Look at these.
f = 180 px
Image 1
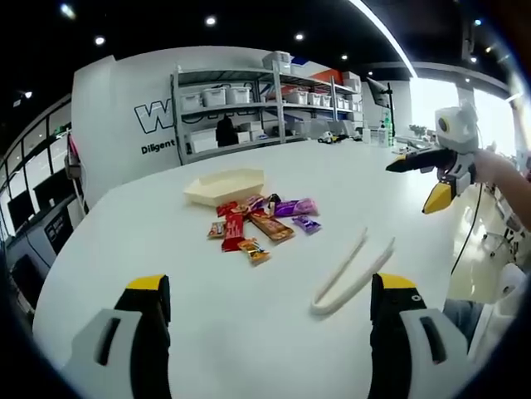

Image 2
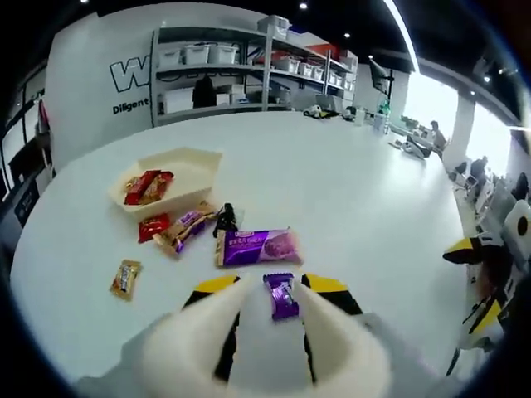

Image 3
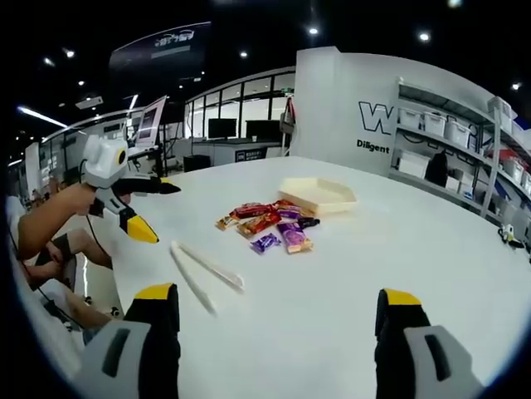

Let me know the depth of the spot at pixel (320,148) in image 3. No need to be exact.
The picture puts the spot at pixel (320,148) in image 3 at a depth of 2.51 m.

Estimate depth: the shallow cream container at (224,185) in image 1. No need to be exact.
Relative to the camera, the shallow cream container at (224,185) in image 1 sits at a depth of 0.46 m.

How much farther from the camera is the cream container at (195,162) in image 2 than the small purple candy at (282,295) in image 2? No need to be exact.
The cream container at (195,162) in image 2 sits deeper in the scene than the small purple candy at (282,295) in image 2, by 0.19 m.

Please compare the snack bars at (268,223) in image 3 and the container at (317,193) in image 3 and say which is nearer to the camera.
The nearer to the camera, of the snack bars at (268,223) in image 3 and the container at (317,193) in image 3, is the snack bars.

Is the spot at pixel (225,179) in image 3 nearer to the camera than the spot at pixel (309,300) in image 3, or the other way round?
Checking the spot at pixel (309,300) in image 3 against the spot at pixel (225,179) in image 3, the one with less depth is the spot at pixel (309,300) in image 3.

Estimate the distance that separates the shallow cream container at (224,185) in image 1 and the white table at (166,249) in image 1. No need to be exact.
Measured in 3D, the distance from the shallow cream container at (224,185) in image 1 to the white table at (166,249) in image 1 is 0.26 m.

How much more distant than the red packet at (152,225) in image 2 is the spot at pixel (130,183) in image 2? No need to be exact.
Along the optical axis, the spot at pixel (130,183) in image 2 is offset behind the red packet at (152,225) in image 2 by 0.06 m.

